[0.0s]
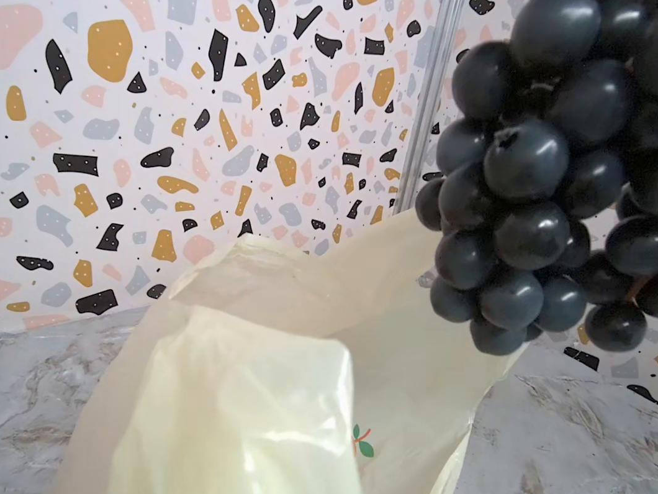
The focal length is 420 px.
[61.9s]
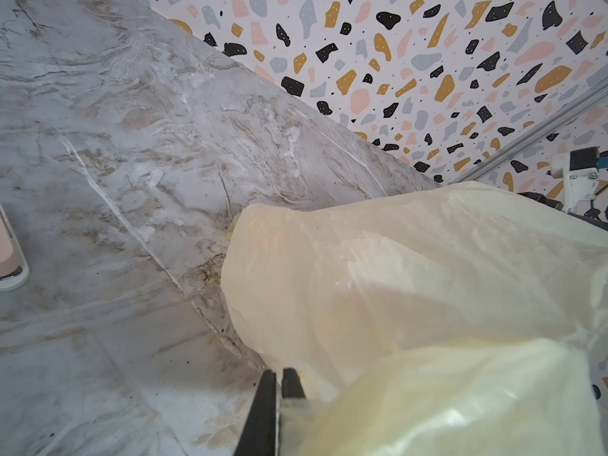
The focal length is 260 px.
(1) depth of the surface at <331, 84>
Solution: ~0.630 m
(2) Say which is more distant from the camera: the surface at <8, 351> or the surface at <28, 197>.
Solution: the surface at <28, 197>
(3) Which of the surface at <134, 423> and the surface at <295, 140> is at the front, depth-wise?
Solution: the surface at <134, 423>
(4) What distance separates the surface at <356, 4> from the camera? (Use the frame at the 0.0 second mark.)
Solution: ~0.742 m
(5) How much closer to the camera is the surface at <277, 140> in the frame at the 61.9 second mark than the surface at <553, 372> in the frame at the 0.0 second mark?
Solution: 0.185 m
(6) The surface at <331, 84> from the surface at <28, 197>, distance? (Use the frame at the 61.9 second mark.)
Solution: ~0.599 m
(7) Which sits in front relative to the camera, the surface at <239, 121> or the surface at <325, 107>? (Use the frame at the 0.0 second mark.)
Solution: the surface at <239, 121>
